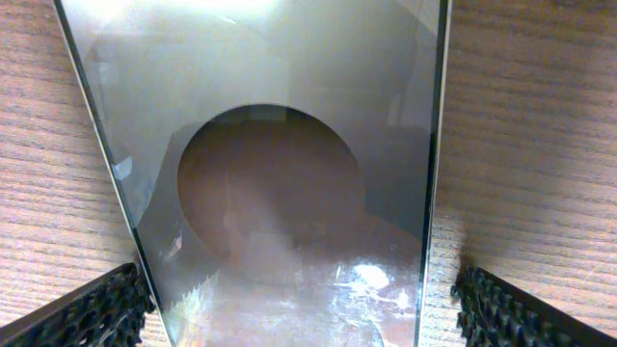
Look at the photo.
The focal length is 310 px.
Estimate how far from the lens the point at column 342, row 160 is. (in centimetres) Approximately 7.6 cm.
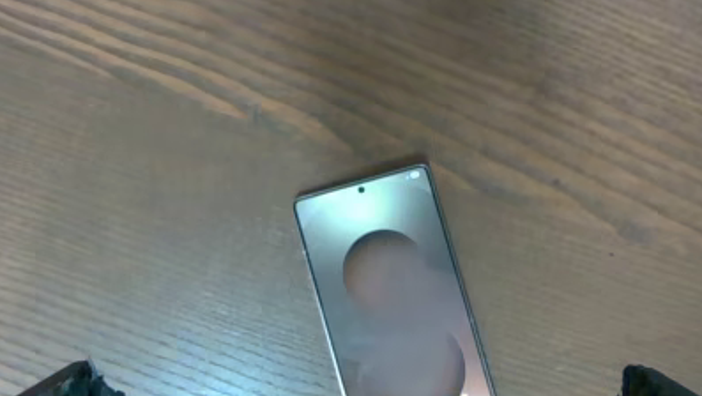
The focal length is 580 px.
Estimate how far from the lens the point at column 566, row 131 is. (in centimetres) Approximately 33.4 cm.
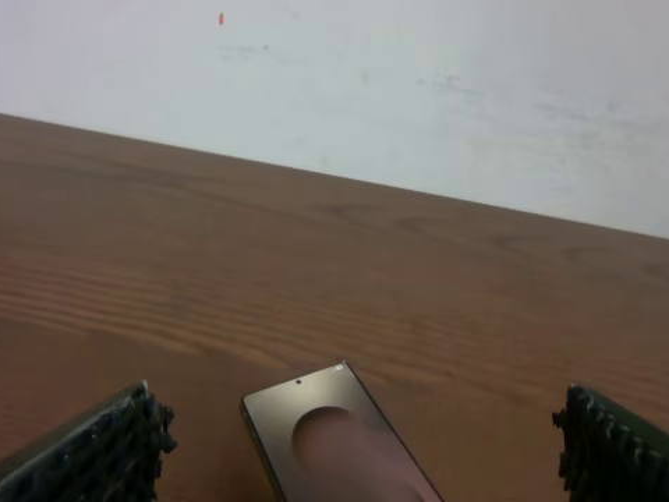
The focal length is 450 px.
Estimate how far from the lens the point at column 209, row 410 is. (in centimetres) Approximately 28.6 cm.
